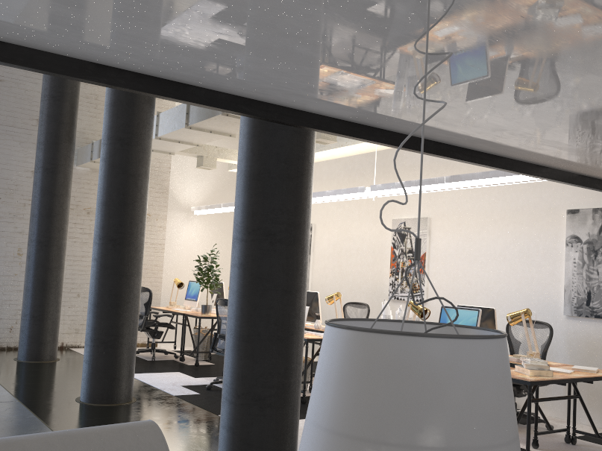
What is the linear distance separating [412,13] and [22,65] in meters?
1.60

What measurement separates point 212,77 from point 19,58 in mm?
802

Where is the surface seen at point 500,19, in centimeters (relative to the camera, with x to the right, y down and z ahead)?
(65, -67, 215)

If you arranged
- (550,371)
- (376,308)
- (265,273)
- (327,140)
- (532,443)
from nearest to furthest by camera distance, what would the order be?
(265,273)
(550,371)
(532,443)
(327,140)
(376,308)

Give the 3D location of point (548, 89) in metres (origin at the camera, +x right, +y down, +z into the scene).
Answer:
(1.07, -0.59, 2.85)

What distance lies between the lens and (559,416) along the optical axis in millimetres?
7304

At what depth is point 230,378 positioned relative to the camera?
14.0 feet

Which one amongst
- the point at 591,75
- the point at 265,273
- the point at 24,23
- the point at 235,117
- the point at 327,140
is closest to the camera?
the point at 24,23

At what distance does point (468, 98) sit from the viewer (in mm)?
3077

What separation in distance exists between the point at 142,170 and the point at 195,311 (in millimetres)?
3936

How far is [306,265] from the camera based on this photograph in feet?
14.5

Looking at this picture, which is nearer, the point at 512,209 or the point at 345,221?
the point at 512,209

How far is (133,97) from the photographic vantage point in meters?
6.95

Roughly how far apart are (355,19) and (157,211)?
9997mm

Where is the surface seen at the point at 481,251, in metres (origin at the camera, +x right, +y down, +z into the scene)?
(2.31, 0.33, 8.43)

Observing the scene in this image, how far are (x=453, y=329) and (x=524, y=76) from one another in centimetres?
171

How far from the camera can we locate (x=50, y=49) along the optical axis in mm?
2735

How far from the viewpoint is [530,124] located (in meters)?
3.50

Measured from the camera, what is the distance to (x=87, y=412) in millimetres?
6310

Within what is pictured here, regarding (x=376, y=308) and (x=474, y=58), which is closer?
(x=474, y=58)

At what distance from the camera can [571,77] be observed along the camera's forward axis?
2.69m

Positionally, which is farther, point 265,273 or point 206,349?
point 206,349

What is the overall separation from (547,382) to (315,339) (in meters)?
2.90
